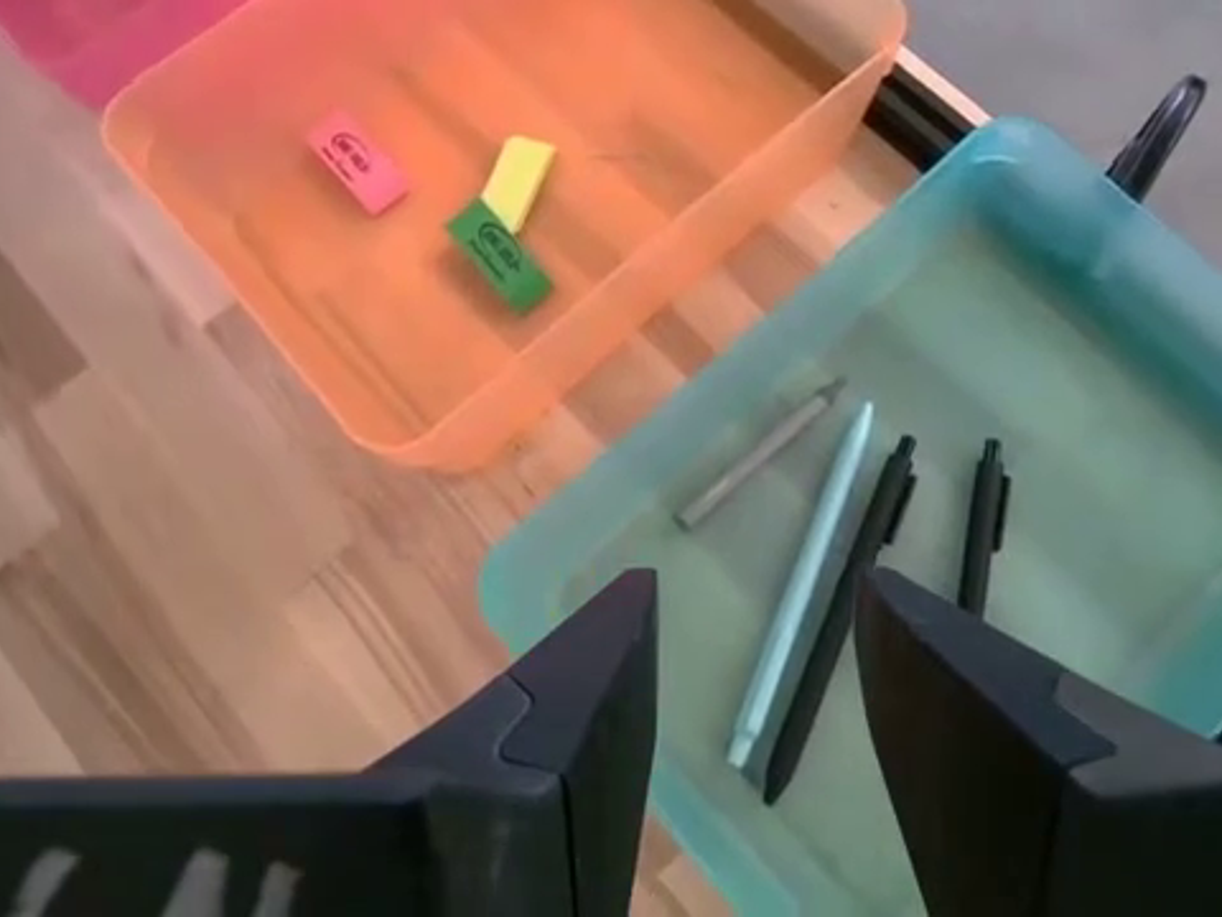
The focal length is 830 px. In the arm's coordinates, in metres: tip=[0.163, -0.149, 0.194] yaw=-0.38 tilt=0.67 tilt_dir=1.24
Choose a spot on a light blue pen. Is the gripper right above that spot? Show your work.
Light blue pen: pixel (787, 645)
Where the gripper would land: (737, 683)
Error right in the image ≈ 0.018 m
Error up in the image ≈ 0.014 m
Image right, in the arm's axes = (cos(yaw), sin(yaw)) = (cos(-0.38), sin(-0.38)) = (0.929, -0.371)
Image up, in the arm's axes = (-sin(yaw), cos(yaw)) = (0.371, 0.929)
Move = error right × image right + error up × image up = 0.018 × (0.929, -0.371) + 0.014 × (0.371, 0.929) = (0.022, 0.006) m
Goal = tip + move = (0.163, -0.149) + (0.022, 0.006) = (0.185, -0.143) m
Distance to move = √(0.022² + 0.006²) = 0.023 m
Lined up (within 0.02 m)? 0.023 ≥ 0.02, so no
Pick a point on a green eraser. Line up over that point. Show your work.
Green eraser: pixel (482, 238)
Where the gripper would land: (737, 683)
Error right in the image ≈ -0.104 m
Error up in the image ≈ 0.177 m
Image right, in the arm's axes = (cos(yaw), sin(yaw)) = (cos(-0.38), sin(-0.38)) = (0.929, -0.371)
Image up, in the arm's axes = (-sin(yaw), cos(yaw)) = (0.371, 0.929)
Move = error right × image right + error up × image up = -0.104 × (0.929, -0.371) + 0.177 × (0.371, 0.929) = (-0.031, 0.203) m
Goal = tip + move = (0.163, -0.149) + (-0.031, 0.203) = (0.132, 0.054) m
Distance to move = √((-0.031)² + 0.203²) = 0.205 m
Lined up to begin with (within 0.02 m)? 0.205 ≥ 0.02, so no
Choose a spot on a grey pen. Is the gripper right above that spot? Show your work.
Grey pen: pixel (821, 398)
Where the gripper would land: (737, 683)
Error right in the image ≈ 0.034 m
Error up in the image ≈ 0.111 m
Image right, in the arm's axes = (cos(yaw), sin(yaw)) = (cos(-0.38), sin(-0.38)) = (0.929, -0.371)
Image up, in the arm's axes = (-sin(yaw), cos(yaw)) = (0.371, 0.929)
Move = error right × image right + error up × image up = 0.034 × (0.929, -0.371) + 0.111 × (0.371, 0.929) = (0.073, 0.091) m
Goal = tip + move = (0.163, -0.149) + (0.073, 0.091) = (0.236, -0.058) m
Distance to move = √(0.073² + 0.091²) = 0.117 m
Lined up (within 0.02 m)? 0.117 ≥ 0.02, so no
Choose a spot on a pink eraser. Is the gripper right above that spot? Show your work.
Pink eraser: pixel (342, 143)
Where the gripper would land: (737, 683)
Error right in the image ≈ -0.173 m
Error up in the image ≈ 0.228 m
Image right, in the arm's axes = (cos(yaw), sin(yaw)) = (cos(-0.38), sin(-0.38)) = (0.929, -0.371)
Image up, in the arm's axes = (-sin(yaw), cos(yaw)) = (0.371, 0.929)
Move = error right × image right + error up × image up = -0.173 × (0.929, -0.371) + 0.228 × (0.371, 0.929) = (-0.076, 0.276) m
Goal = tip + move = (0.163, -0.149) + (-0.076, 0.276) = (0.087, 0.127) m
Distance to move = √((-0.076)² + 0.276²) = 0.286 m
Lined up (within 0.02 m)? 0.286 ≥ 0.02, so no
